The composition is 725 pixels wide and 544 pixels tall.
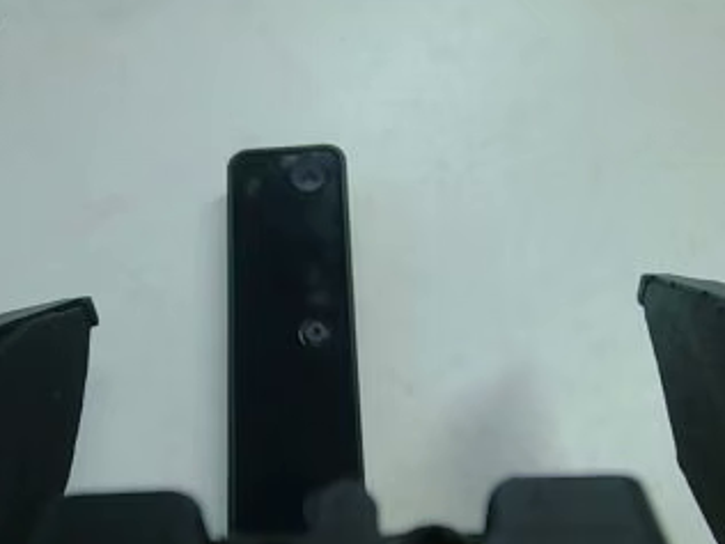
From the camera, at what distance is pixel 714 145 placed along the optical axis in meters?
0.175

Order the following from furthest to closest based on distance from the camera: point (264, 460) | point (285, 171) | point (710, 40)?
point (710, 40) > point (285, 171) > point (264, 460)

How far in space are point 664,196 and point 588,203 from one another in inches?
0.74

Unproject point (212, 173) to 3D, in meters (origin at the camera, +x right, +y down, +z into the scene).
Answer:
(-0.038, -0.025, 0.176)

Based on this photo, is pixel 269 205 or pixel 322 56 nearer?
pixel 269 205

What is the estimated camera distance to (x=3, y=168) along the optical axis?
17.8cm

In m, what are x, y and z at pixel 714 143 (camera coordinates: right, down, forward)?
(0.089, -0.032, 0.175)

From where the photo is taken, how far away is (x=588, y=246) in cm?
16.7

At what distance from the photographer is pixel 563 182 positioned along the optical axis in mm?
173

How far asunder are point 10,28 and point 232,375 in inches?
4.87

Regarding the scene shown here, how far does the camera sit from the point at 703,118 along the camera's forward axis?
17.8 centimetres

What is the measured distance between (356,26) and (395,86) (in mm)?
21

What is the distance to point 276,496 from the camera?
0.132m

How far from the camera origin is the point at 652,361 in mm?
156

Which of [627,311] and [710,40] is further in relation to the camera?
[710,40]

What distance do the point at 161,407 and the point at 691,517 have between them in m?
0.121

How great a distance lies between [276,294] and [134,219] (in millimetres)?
50

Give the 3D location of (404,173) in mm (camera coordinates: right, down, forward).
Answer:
(11, -25, 175)

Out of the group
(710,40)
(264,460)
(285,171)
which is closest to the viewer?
(264,460)

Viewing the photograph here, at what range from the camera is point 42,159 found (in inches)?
7.05

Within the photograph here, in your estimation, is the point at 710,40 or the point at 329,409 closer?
the point at 329,409

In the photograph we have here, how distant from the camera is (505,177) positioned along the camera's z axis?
0.570 ft

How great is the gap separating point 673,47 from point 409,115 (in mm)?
72
